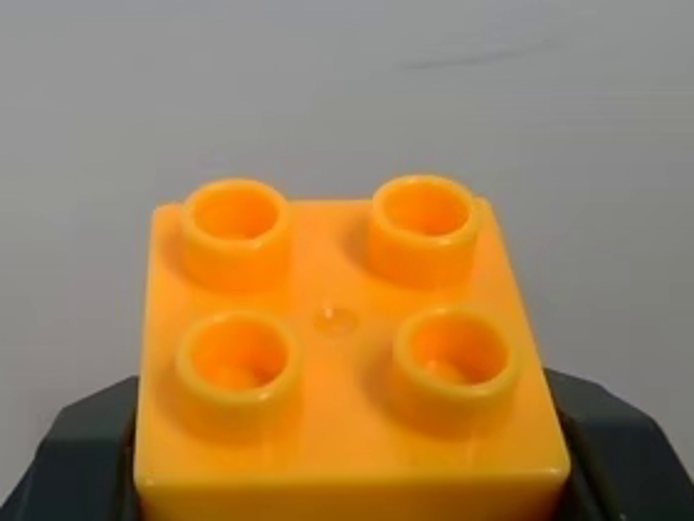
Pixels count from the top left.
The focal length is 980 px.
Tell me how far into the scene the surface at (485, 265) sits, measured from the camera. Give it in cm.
8.9 centimetres.
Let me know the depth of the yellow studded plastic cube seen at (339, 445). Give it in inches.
2.8 inches.
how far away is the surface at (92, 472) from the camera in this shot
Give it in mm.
72 millimetres.
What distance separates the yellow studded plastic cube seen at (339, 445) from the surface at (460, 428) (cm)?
0.9 centimetres.
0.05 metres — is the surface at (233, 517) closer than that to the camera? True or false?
False.
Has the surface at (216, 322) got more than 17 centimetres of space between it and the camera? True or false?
False.
